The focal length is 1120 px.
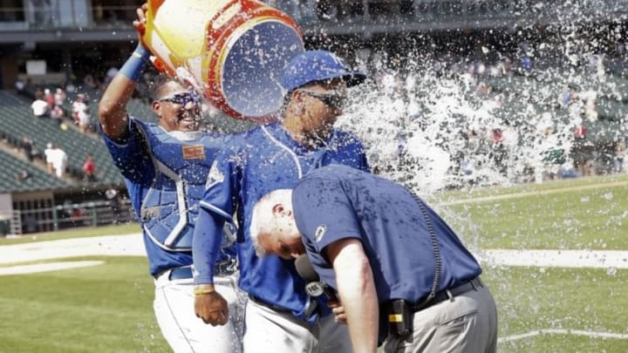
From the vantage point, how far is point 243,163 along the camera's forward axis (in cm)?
476

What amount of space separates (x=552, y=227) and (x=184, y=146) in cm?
1281

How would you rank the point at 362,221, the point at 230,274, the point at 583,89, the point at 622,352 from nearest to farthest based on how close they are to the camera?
the point at 362,221 < the point at 230,274 < the point at 622,352 < the point at 583,89

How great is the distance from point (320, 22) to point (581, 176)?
990 cm

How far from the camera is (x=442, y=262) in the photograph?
3.67 m

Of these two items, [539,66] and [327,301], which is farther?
[539,66]

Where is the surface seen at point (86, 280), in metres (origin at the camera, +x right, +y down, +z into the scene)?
(-3.15, 1.44, 15.51)

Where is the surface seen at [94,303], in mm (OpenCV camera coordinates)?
(-2535, 1471, 12922)

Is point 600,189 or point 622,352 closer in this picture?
point 622,352

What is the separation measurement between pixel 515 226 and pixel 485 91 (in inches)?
127

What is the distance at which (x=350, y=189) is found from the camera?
11.8 ft

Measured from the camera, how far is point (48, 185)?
29375 millimetres

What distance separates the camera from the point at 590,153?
2981 cm

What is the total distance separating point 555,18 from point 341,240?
21.3 metres

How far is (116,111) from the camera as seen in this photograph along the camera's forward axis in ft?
18.1

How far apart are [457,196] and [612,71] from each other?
10644 millimetres

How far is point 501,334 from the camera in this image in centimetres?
852

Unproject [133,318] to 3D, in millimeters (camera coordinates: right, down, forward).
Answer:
(-1831, 1445, 11367)

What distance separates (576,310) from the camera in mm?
9586

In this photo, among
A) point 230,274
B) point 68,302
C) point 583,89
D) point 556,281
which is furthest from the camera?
point 583,89

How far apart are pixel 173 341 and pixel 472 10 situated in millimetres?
20023

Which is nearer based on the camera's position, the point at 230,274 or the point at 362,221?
the point at 362,221

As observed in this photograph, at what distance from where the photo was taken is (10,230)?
27.7 m
